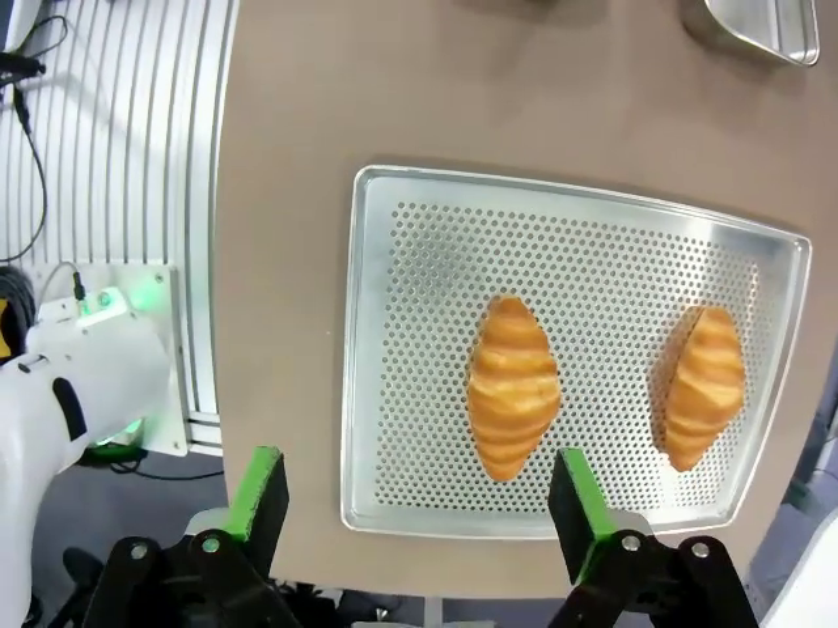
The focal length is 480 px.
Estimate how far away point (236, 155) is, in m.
0.329
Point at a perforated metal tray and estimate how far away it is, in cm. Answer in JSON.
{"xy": [609, 267], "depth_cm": 34.5}
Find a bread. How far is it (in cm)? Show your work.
Location: (513, 380)
Opposite edges: (468, 388), (559, 388)
Apparent size = 559 - 468 = 91 px
Real size ≈ 6.7 cm
Depth = focal length · real size / apparent size = 480 · 6.7 / 91 = 35.3 cm
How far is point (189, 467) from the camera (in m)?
1.423
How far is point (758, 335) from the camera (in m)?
0.356
